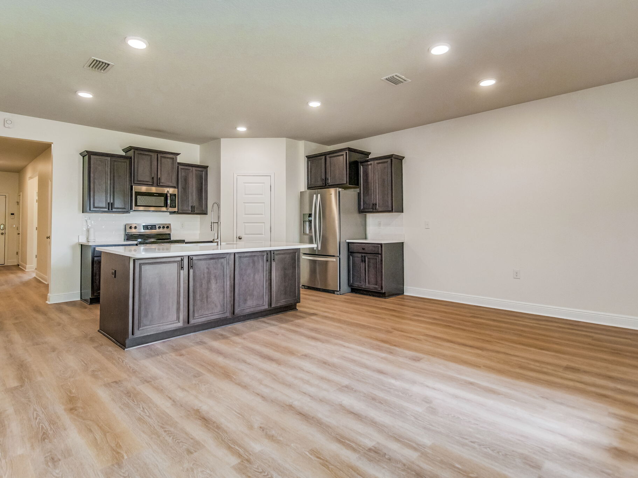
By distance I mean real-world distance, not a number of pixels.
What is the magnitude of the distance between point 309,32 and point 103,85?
2.46m

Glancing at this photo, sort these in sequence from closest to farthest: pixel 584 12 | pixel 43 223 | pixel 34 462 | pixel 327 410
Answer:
1. pixel 34 462
2. pixel 327 410
3. pixel 584 12
4. pixel 43 223

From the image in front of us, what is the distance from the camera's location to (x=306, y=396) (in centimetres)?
226

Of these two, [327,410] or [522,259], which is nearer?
[327,410]

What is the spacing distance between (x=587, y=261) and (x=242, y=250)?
12.6 feet

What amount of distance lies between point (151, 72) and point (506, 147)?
168 inches

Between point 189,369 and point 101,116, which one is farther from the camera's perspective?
point 101,116

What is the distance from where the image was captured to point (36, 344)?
3.23 metres

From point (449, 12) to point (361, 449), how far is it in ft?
9.46

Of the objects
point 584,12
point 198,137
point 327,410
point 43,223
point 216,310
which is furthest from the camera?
point 43,223

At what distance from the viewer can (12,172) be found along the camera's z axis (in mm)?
9646

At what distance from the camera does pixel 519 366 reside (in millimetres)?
2778

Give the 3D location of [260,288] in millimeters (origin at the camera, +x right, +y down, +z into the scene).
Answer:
(-678, 564, 4107)

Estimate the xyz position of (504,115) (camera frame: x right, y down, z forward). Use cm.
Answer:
(239, -160, 465)

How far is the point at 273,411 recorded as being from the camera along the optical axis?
2078 millimetres

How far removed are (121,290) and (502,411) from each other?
122 inches

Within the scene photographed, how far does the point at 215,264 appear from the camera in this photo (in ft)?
12.1

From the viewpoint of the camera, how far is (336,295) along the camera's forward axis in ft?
18.5

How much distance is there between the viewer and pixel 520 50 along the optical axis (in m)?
3.15

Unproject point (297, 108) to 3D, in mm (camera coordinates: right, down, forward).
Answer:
(-289, -1706, 4668)

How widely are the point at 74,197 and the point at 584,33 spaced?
637cm

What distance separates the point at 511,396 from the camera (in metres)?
2.28

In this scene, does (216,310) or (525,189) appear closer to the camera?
(216,310)
